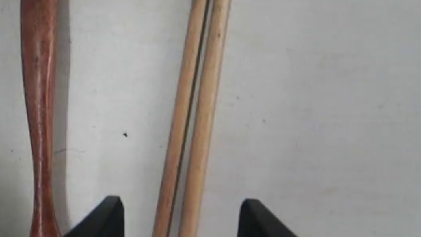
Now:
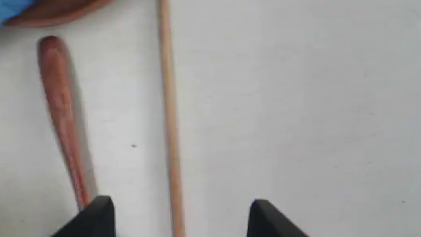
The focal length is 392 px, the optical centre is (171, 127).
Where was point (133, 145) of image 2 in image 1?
[124, 134]
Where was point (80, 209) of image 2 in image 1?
[37, 199]
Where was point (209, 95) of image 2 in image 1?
[241, 93]
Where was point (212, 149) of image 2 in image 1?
[226, 165]
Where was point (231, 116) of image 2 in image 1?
[263, 128]
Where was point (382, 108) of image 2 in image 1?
out of view
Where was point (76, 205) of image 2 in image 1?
[31, 190]
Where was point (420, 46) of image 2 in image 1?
out of view
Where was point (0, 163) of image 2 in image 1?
out of view
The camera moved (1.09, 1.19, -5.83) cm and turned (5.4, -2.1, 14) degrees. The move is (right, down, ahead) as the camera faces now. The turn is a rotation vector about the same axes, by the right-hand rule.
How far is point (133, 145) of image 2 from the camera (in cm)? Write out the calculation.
Match in image 1: (124, 134)
Lens distortion: small
Corrected for the turn = (124, 134) rotated by (-5.4, 2.1, -14) degrees = (146, 180)
Shift in y = 180 - 145 = 35 px
Pixels from centre = 180 - 127 = 53 px
Depth = (focal length * move down - pixels from centre * move ahead) / shift = (392 * 1.19 - 53 * (-5.83)) / 35 = (466.48 - (-308.99)) / 35 = 775.47 / 35 = 22.2 cm
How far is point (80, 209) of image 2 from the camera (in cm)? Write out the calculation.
Match in image 1: (37, 199)
Lens distortion: small
Corrected for the turn = (37, 199) rotated by (-5.4, 2.1, -14) degrees = (76, 266)
Shift in y = 266 - 209 = 57 px
Pixels from centre = 266 - 127 = 139 px
Depth = (focal length * move down - pixels from centre * move ahead) / shift = (392 * 1.19 - 139 * (-5.83)) / 57 = (466.48 - (-810.37)) / 57 = 1276.85 / 57 = 22.4 cm
